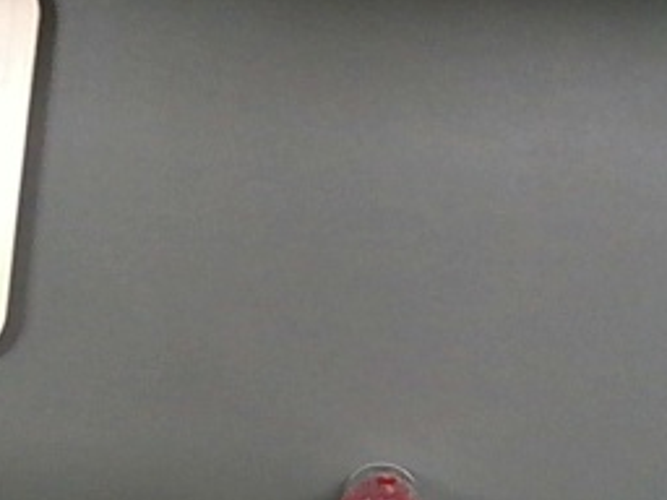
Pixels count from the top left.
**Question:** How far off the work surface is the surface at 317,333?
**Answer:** Its height is 0.000 m.

